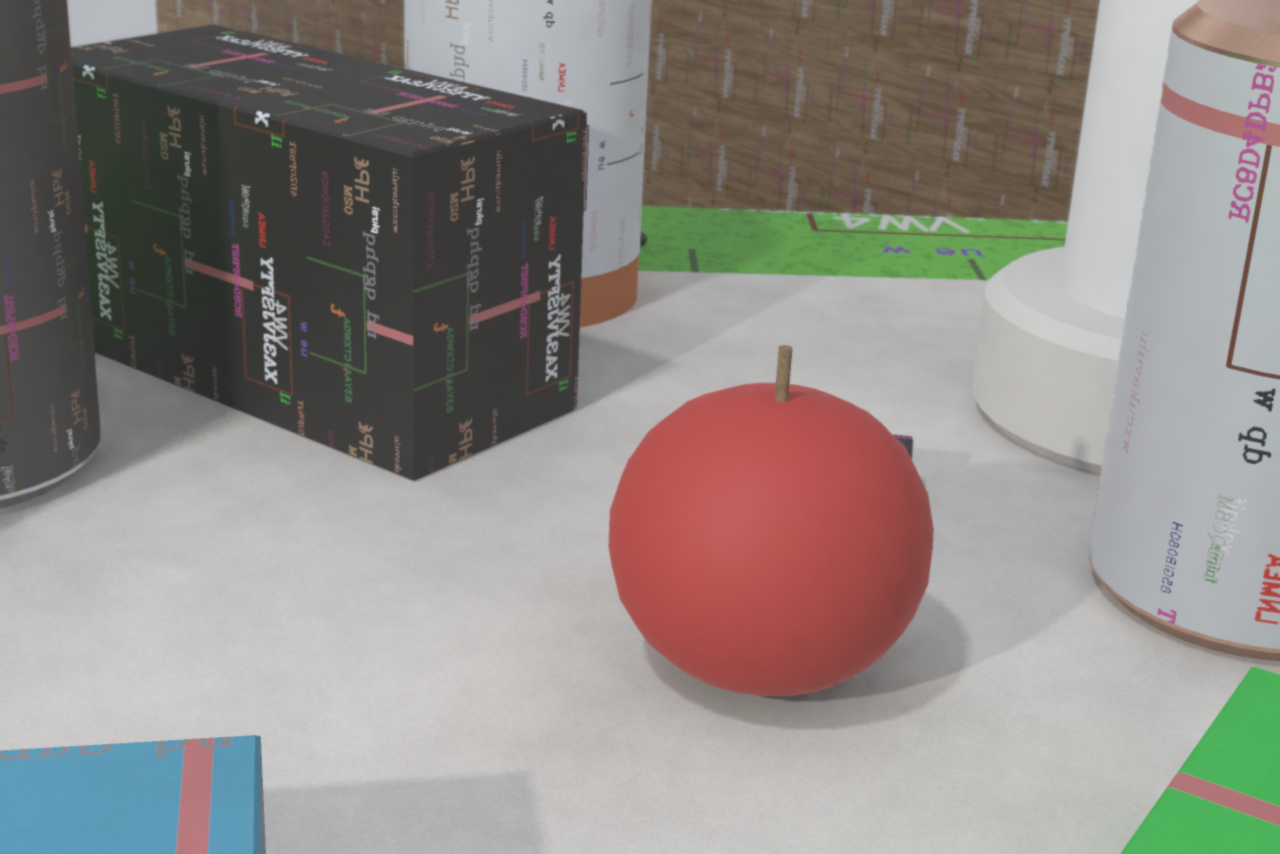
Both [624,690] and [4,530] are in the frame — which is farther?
[4,530]

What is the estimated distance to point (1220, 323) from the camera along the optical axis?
0.342 meters

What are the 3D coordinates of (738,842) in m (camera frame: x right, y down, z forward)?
(0.016, 0.068, 0.301)

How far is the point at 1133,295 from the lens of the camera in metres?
0.367

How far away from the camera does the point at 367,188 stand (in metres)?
0.403

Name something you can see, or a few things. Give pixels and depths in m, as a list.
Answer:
- box (333,240): 0.415 m

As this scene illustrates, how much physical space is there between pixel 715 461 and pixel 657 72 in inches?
137.64

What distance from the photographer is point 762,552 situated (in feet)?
1.025

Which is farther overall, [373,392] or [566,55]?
[566,55]

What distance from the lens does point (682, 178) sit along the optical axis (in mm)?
3760

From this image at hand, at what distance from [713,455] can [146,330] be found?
0.677 ft

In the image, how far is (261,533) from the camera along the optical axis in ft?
1.298

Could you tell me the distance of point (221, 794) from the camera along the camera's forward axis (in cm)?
24.8

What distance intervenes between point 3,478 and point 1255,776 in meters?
0.263

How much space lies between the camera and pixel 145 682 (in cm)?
33.8

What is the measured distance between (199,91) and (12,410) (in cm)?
9.3

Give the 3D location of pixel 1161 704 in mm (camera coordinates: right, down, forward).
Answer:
(99, 53, 347)

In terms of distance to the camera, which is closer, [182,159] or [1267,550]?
[1267,550]
